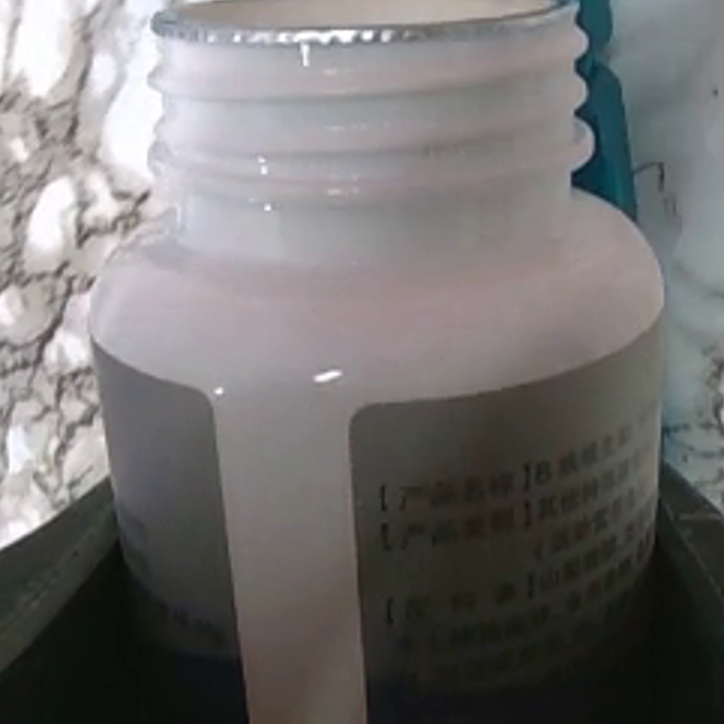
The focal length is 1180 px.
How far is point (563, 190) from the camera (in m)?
0.094
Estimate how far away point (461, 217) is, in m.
0.086
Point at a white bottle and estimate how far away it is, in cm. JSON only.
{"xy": [377, 349], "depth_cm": 8.3}
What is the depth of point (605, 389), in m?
0.090
